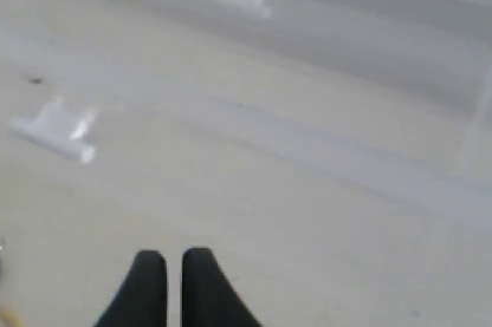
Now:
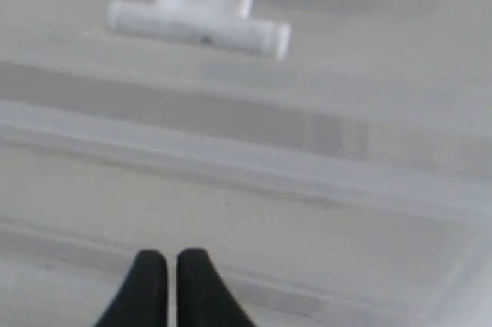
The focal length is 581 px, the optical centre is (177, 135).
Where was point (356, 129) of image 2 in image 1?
out of view
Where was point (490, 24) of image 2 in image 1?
out of view
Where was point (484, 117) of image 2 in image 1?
out of view
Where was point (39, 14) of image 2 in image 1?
out of view
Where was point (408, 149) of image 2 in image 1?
out of view
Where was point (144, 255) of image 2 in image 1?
on the gripper
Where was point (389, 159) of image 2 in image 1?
out of view
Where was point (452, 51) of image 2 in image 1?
out of view
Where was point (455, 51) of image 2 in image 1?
out of view
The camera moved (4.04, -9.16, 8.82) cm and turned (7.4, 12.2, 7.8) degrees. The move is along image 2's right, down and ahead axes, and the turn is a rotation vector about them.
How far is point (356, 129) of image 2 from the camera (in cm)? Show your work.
In image 1: out of view, so can't triangulate
Depth ~ 13.6 cm
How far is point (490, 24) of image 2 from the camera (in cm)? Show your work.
In image 1: out of view, so can't triangulate
Depth ~ 10.6 cm
